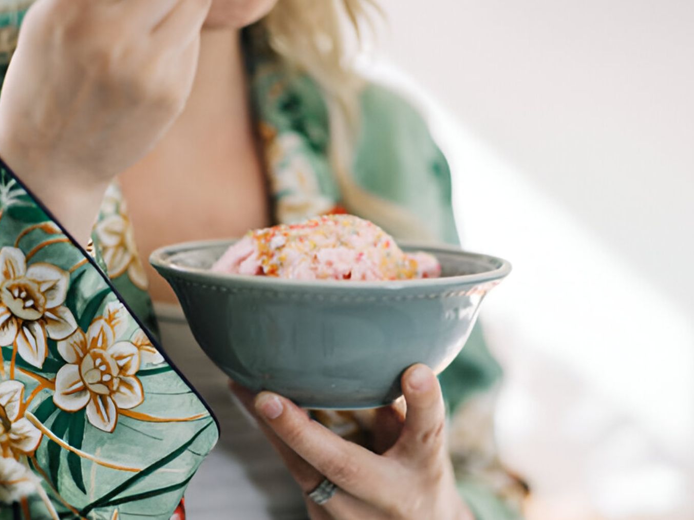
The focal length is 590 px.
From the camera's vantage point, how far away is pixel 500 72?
1.20 m

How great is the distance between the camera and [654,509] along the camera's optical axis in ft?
4.90

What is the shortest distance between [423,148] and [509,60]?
41 cm

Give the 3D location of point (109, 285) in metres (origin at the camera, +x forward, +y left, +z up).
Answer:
(0.36, 0.15, -0.02)

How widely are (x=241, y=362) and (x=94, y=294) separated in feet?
0.35

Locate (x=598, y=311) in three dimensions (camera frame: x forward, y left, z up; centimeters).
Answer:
(139, -58, -12)

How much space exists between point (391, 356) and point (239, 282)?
0.11m

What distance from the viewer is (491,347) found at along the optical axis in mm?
904

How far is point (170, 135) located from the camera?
31.9 inches

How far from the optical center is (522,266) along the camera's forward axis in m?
1.32

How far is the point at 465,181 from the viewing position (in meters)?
1.25

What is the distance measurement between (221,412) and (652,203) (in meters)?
1.05

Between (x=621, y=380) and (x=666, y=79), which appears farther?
(x=621, y=380)

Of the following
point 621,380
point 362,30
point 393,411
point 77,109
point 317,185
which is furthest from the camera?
point 621,380

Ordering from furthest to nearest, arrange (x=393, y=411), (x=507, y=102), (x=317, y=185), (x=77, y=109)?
(x=507, y=102) → (x=317, y=185) → (x=393, y=411) → (x=77, y=109)

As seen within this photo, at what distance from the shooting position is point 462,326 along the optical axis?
42cm

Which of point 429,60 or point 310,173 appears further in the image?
point 429,60

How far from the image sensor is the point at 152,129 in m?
0.33

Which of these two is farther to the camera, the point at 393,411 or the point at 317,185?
the point at 317,185

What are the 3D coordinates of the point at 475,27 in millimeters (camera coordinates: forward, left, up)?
(1177, -253, 459)

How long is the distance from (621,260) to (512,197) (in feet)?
0.96

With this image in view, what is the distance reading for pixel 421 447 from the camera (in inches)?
19.8

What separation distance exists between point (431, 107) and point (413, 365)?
878 mm
